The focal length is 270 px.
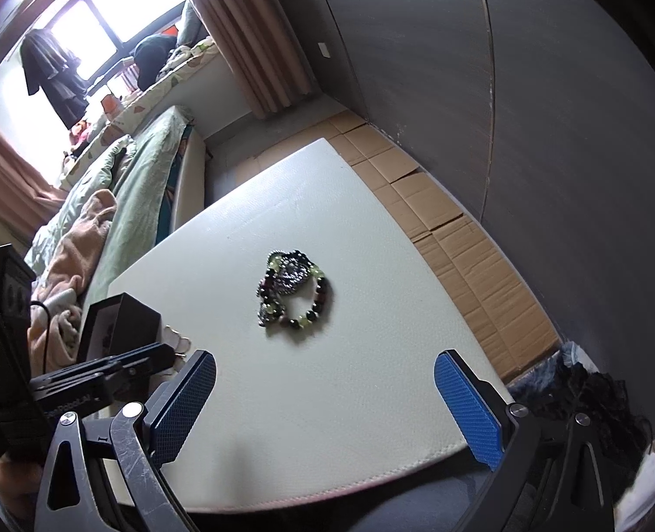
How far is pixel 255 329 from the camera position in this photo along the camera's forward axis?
20.9 centimetres

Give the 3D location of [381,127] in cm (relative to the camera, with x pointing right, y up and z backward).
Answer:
(22.0, 56.5, -97.5)

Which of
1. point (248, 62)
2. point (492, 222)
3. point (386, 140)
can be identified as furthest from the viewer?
point (248, 62)

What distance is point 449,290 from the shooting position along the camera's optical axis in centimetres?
59.2

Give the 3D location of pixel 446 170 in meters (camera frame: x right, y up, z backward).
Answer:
(0.345, 0.279, -0.689)

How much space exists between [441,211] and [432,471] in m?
0.710

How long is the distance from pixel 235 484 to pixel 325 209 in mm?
249

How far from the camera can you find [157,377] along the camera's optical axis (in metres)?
0.214

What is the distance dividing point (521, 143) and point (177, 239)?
58.6cm

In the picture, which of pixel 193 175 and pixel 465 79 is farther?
pixel 193 175

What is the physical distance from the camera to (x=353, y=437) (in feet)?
0.459

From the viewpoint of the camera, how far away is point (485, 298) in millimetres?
548

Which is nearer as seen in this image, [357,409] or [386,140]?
[357,409]

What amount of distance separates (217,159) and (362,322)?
1.566 metres

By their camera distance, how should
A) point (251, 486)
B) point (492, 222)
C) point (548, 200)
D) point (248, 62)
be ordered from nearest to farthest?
1. point (251, 486)
2. point (548, 200)
3. point (492, 222)
4. point (248, 62)

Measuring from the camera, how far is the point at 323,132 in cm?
116.5

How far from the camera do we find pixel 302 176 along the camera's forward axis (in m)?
0.291

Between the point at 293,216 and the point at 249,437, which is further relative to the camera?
the point at 293,216

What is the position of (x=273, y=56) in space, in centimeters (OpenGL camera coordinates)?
(-29.1, 117.5, -114.0)

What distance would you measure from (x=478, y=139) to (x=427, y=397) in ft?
1.837

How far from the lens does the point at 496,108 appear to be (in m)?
0.362

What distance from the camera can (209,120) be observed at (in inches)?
55.19

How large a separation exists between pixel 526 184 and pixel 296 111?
1.379 m
